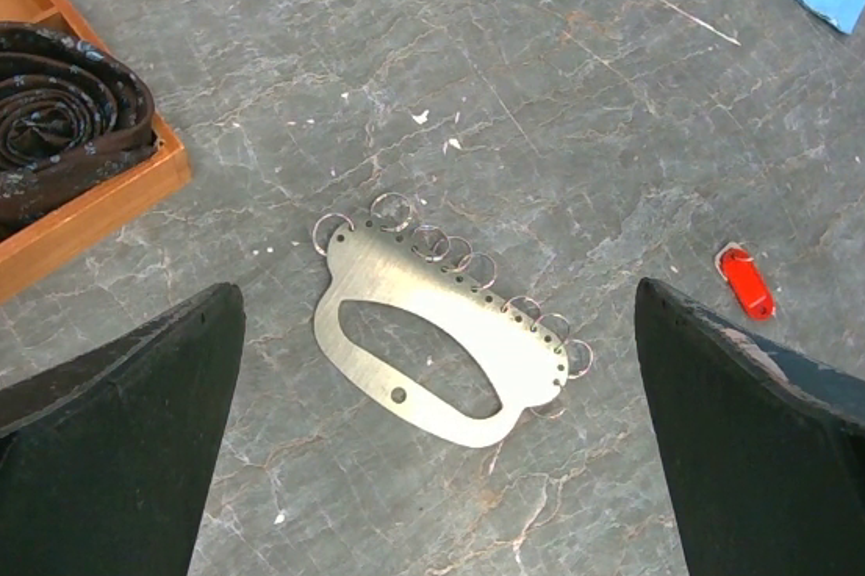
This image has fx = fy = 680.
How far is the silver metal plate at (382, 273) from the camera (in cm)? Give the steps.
Real span ≈ 12.7 cm
Edges: (332, 278), (526, 407)
Apparent span = sqrt((526 - 332)^2 + (407 - 278)^2) = 233 px
Depth = focal length * real span / apparent span = 680 * 12.7 / 233 = 37.1 cm
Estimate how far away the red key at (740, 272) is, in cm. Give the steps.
Real span ≈ 5.1 cm
Edges: (725, 248), (769, 317)
Apparent span = sqrt((769 - 725)^2 + (317 - 248)^2) = 82 px
Depth = focal length * real span / apparent span = 680 * 5.1 / 82 = 42.3 cm
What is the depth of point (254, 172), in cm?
36.5
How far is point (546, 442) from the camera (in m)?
0.37
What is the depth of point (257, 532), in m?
0.32
